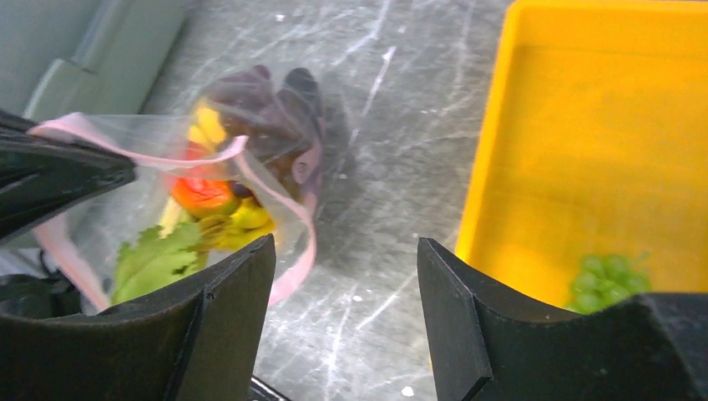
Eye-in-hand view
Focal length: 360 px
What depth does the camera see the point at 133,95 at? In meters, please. 0.52 m
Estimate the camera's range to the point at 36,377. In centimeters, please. 4 cm
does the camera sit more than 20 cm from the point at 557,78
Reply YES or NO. YES
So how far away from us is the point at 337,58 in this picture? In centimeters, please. 47 cm
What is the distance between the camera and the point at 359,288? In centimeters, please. 40 cm
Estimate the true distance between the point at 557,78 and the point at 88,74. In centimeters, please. 55 cm
